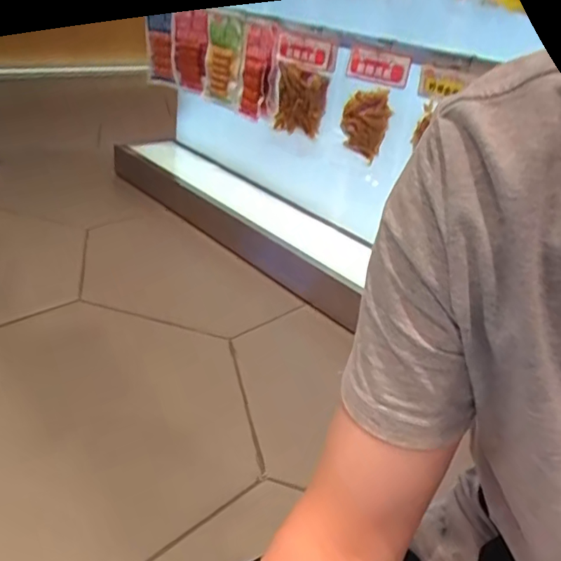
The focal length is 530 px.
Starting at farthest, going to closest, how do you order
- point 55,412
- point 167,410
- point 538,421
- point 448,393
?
point 167,410 > point 55,412 > point 448,393 > point 538,421

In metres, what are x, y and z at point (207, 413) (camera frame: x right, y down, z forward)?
(-0.149, 0.273, 1.097)

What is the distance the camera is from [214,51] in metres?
1.443

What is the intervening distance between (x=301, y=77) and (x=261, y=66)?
0.511 ft

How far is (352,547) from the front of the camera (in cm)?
32.8

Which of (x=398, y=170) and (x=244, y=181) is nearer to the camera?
(x=398, y=170)

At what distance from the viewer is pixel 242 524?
0.654m

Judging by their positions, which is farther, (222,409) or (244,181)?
(244,181)

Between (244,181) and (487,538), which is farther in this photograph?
(244,181)

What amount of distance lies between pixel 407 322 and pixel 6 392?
832 mm

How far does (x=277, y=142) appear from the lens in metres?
1.295

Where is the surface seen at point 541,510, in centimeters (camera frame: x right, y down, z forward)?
(13.7, 12.1, 28.1)

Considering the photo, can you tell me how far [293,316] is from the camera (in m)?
1.092

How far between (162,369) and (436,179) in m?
0.865

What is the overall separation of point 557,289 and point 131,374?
35.39 inches

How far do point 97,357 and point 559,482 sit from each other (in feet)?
2.866

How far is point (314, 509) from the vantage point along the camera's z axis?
344mm

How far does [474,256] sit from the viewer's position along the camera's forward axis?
26.9 cm

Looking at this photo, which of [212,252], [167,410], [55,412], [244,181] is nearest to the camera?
[55,412]

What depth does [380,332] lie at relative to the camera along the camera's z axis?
0.318 metres

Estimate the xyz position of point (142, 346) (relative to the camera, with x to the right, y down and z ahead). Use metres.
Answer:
(-0.267, 0.128, 1.031)

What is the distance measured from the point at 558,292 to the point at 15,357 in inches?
34.70

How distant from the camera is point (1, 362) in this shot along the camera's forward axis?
88.9 cm
